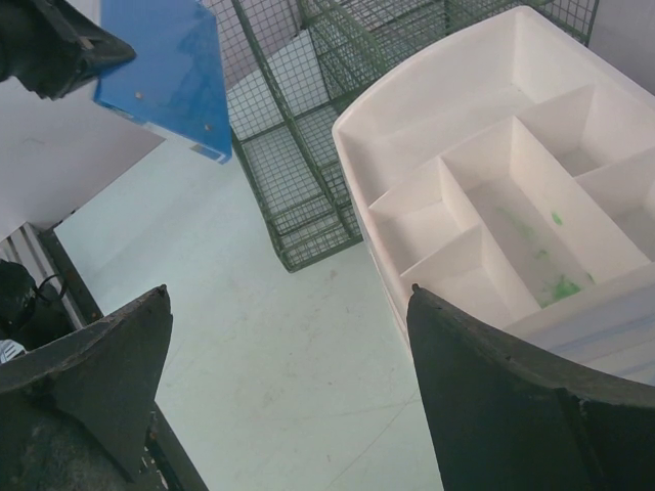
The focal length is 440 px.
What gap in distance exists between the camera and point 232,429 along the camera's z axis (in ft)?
1.585

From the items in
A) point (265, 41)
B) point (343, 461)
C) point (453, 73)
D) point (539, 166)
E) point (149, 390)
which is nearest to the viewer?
point (149, 390)

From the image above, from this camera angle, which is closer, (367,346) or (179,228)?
(367,346)

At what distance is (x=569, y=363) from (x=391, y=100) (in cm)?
30.6

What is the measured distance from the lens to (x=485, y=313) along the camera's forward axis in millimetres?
274

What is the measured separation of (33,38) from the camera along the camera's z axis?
317 millimetres

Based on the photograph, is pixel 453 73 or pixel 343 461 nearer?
pixel 453 73

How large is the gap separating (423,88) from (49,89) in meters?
0.317

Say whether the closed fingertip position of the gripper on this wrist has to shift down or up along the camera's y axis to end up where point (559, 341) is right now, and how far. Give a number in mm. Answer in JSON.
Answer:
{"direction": "down", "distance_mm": 32}

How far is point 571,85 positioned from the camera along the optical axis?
31.2 cm

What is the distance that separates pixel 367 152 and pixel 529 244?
14.6 cm

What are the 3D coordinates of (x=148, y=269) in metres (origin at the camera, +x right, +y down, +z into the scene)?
(-0.275, 0.037, 0.659)

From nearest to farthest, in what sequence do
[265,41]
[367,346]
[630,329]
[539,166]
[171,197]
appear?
[630,329], [539,166], [367,346], [171,197], [265,41]

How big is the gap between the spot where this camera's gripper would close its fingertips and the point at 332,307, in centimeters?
39.5

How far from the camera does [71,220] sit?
78.9 cm

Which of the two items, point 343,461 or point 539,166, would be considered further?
point 343,461

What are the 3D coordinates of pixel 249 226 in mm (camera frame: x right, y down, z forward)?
(-119, -28, 656)

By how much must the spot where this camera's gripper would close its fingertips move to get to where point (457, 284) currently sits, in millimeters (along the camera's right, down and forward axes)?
(96, 8, 140)

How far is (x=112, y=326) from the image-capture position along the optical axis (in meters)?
0.100

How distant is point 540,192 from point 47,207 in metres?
0.883

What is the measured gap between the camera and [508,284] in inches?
10.03

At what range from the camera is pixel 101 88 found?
0.385m

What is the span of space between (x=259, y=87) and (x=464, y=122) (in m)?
0.594

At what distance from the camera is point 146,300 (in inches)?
4.80

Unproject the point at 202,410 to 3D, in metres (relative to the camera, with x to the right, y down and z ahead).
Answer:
(-0.147, 0.194, 0.506)

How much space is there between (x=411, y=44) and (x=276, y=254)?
449 mm

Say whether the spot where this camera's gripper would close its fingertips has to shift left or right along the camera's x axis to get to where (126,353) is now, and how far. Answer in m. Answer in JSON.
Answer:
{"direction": "left", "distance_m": 0.035}
